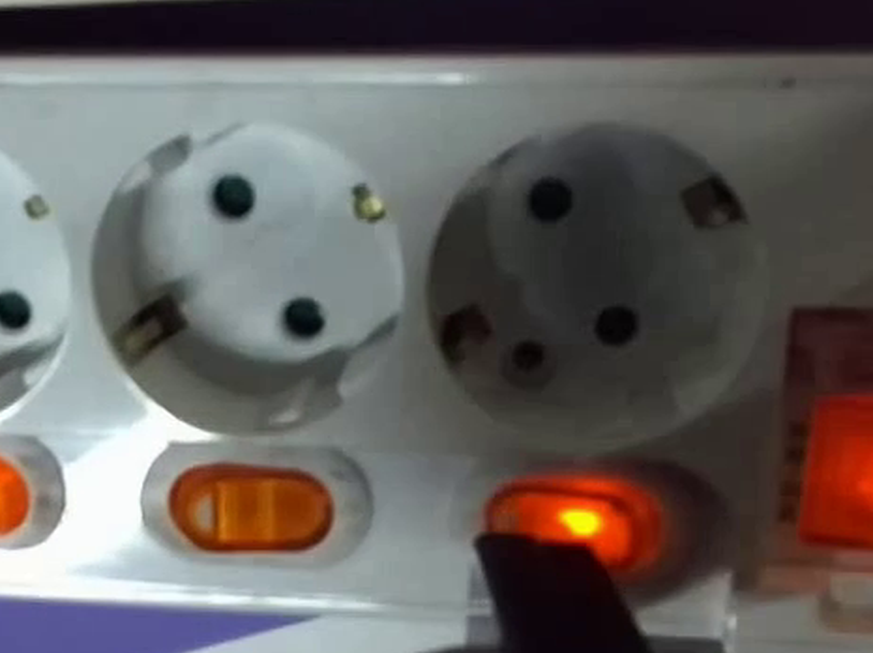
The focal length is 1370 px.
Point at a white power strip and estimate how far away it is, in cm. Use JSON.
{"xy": [233, 328], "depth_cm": 18.8}
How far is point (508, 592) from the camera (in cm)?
15.1
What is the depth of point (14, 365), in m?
0.192
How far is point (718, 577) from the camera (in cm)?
17.4
